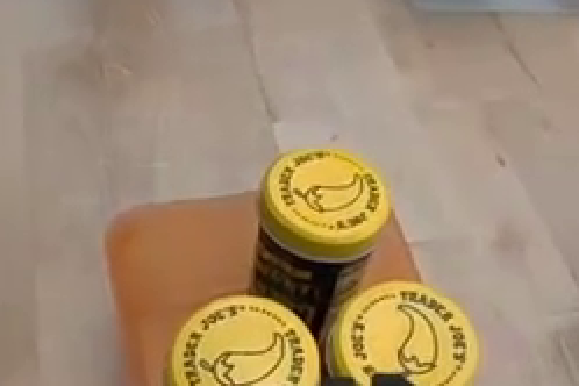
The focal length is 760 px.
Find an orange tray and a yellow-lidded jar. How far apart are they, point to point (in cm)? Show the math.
Orange tray: pixel (177, 242), depth: about 32.0 cm
Yellow-lidded jar: pixel (405, 336), depth: about 24.7 cm
Gap across the image: about 9.2 cm
Depth gap = 32.0 - 24.7 = 7.3 cm
Total distance = sqrt(gap across the image^2 + depth gap^2) = sqrt(9.2^2 + 7.3^2) = 11.7 cm
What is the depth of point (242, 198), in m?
0.333
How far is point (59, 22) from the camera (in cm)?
48.4
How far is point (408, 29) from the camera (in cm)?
52.1
